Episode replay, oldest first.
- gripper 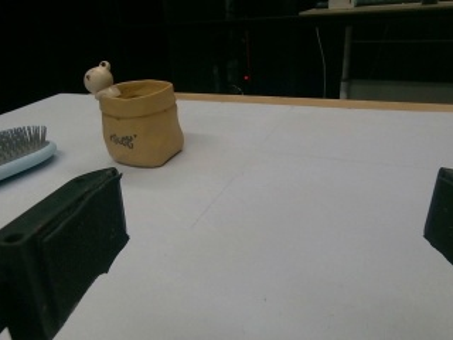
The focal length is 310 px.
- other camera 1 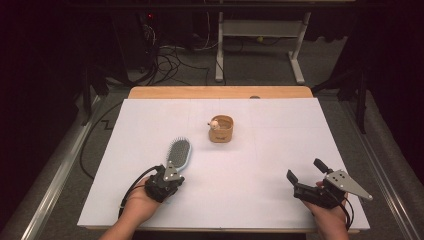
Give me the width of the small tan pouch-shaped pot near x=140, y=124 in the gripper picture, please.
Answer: 8 centimetres
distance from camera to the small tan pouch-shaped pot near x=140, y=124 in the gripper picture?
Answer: I'd estimate 30 centimetres.
